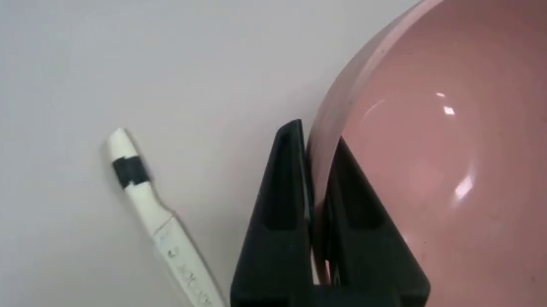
Does this frame include the white utensil? Write 1 for yes and 0 for no.

1

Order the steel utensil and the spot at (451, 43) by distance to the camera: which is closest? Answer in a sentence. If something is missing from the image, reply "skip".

skip

distance the spot at (29, 136) and the spot at (23, 46)
Answer in a sentence.

I get 11.2 cm.

